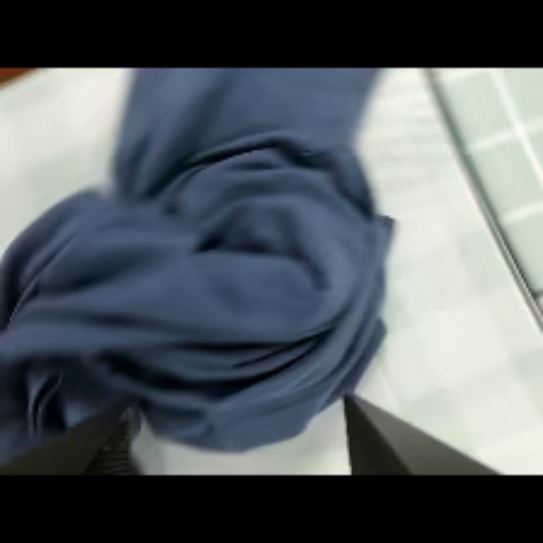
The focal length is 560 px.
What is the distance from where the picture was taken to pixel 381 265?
1.102ft

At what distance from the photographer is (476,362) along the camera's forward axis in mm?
324

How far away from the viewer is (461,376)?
1.063 ft

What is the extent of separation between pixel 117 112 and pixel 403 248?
0.702ft

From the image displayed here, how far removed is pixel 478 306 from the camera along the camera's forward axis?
1.081 feet

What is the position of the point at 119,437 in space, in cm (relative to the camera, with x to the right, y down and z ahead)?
(-3.6, 4.2, 17.2)

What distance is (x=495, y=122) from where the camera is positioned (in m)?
0.34

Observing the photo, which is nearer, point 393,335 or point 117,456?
point 117,456

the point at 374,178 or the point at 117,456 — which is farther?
the point at 374,178

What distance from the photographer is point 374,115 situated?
359mm

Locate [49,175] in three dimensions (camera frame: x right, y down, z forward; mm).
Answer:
(-130, -89, 390)

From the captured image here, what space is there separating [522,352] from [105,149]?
0.30 m

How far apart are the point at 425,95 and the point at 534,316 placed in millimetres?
152

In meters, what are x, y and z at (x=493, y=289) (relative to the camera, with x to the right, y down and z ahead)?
(0.152, -0.008, 0.330)

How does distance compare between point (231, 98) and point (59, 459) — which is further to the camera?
point (231, 98)

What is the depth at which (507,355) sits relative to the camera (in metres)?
0.32

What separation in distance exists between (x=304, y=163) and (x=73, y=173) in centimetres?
16.1

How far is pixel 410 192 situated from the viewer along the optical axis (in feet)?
1.14

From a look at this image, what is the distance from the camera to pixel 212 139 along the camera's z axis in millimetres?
351

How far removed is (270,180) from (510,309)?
16.0cm

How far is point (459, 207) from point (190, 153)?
0.17 metres
